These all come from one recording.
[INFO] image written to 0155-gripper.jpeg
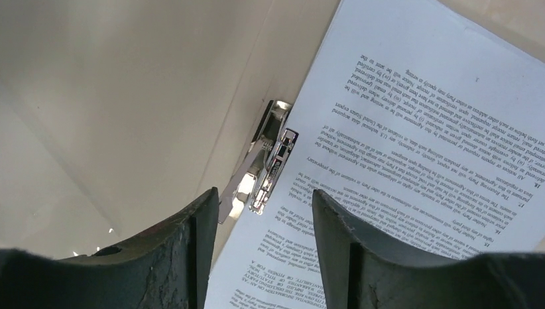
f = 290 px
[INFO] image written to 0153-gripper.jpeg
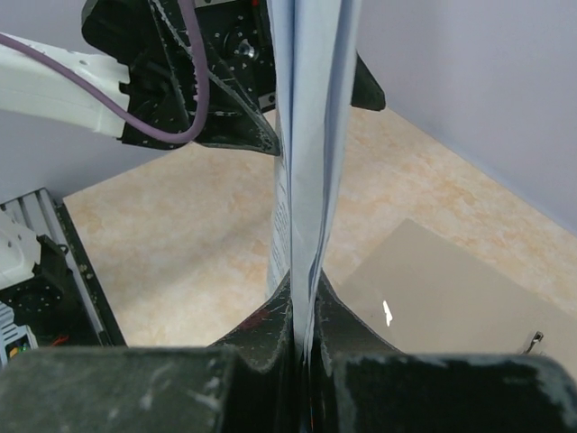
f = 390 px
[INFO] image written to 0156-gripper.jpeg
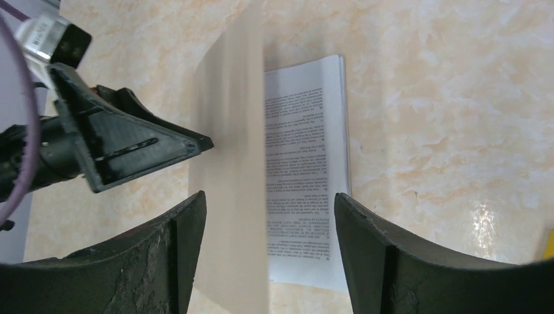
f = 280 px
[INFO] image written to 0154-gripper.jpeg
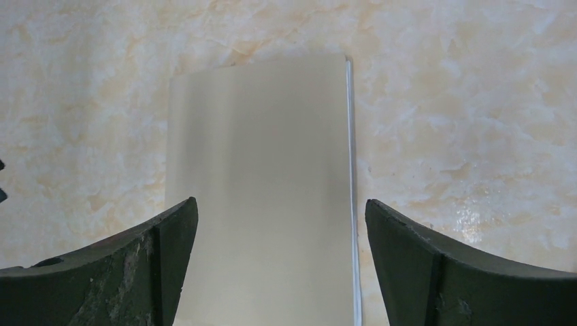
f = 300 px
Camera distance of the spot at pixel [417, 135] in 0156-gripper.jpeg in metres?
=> 0.335
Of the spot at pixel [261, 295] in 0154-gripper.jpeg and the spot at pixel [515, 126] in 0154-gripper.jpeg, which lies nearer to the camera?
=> spot at pixel [515, 126] in 0154-gripper.jpeg
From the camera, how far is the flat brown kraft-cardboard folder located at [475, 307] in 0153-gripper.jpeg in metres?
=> 0.576
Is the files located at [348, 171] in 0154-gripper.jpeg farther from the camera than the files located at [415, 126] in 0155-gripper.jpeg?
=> Yes.
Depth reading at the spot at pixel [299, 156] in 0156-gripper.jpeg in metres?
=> 0.390
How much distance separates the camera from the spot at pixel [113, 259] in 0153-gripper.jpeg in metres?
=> 0.668
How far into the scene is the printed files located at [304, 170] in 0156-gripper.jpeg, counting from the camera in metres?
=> 0.385
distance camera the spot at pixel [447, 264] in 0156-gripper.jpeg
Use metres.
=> 0.061
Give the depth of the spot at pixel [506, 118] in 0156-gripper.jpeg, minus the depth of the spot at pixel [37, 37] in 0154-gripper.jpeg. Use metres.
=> -0.227
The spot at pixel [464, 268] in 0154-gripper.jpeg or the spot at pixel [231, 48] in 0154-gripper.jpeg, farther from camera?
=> spot at pixel [231, 48] in 0154-gripper.jpeg
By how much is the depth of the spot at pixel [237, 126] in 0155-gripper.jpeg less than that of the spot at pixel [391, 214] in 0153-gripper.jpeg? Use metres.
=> 0.494
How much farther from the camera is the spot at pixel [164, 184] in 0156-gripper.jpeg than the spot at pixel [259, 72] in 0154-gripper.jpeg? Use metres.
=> 0.109
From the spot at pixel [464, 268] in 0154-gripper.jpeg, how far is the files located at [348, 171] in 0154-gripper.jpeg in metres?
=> 0.259
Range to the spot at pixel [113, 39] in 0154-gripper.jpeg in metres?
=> 0.466
